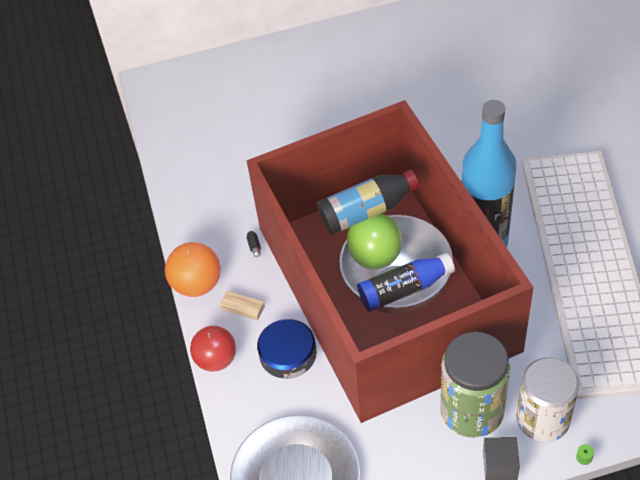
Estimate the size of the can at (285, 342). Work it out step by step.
Real span ≈ 8.6 cm
Edge pixels: (280, 320), (294, 377)
Apparent span = sqrt((294 - 280)^2 + (377 - 320)^2) = 59 px
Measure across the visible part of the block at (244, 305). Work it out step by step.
Real span ≈ 6.5 cm
Edge pixels: (222, 299), (262, 311)
Apparent span = sqrt((262 - 222)^2 + (311 - 299)^2) = 42 px
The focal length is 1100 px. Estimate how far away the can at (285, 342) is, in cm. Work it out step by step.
Depth = focal length * real span / apparent span = 1100 * 8.6 / 59 = 160.3 cm
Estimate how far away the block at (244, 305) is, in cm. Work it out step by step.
Depth = focal length * real span / apparent span = 1100 * 6.5 / 42 = 170.2 cm
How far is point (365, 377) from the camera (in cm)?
145.0
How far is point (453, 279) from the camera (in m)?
1.673
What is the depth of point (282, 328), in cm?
160.6
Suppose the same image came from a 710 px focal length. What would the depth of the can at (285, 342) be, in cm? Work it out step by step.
Depth = focal length * real span / apparent span = 710 * 8.6 / 59 = 103.5 cm
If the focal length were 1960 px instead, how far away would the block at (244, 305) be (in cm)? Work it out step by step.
Depth = focal length * real span / apparent span = 1960 * 6.5 / 42 = 303.3 cm
